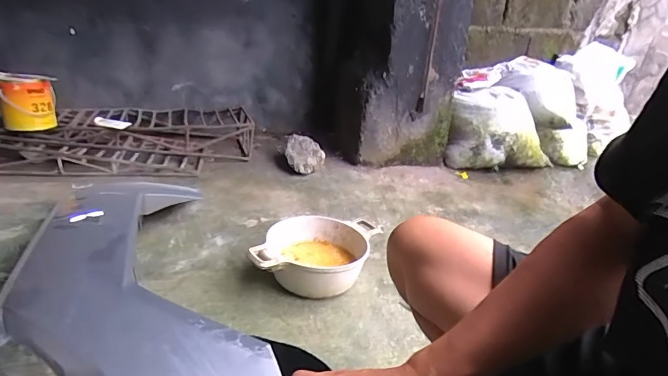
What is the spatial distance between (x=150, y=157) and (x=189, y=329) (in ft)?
4.19

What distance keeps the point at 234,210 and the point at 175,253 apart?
300 mm

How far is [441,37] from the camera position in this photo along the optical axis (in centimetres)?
171.0

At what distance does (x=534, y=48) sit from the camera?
239.8cm

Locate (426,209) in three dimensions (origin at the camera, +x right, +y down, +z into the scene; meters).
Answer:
(0.334, 0.080, 1.549)

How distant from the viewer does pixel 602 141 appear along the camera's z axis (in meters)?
2.35

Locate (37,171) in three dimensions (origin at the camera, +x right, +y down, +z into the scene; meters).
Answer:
(-1.070, -0.058, 1.490)

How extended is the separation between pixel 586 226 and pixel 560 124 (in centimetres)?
186.0

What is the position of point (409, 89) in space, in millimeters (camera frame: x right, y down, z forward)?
(306, -402, 1748)

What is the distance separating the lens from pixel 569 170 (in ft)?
6.90

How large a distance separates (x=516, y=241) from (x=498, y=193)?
386 millimetres

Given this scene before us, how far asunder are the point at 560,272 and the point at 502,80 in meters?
1.93

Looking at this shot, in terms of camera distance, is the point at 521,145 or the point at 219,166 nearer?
the point at 219,166

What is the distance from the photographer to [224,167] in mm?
1710

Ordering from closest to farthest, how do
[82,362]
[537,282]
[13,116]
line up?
[537,282] < [82,362] < [13,116]

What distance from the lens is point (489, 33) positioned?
2.29 metres

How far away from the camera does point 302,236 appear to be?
113.7 cm

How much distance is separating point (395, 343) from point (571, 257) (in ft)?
1.94

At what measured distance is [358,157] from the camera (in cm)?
182.7

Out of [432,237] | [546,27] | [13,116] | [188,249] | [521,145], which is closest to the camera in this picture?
[432,237]

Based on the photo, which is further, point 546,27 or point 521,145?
point 546,27

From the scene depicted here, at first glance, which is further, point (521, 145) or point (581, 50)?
point (581, 50)

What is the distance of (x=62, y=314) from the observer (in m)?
0.51
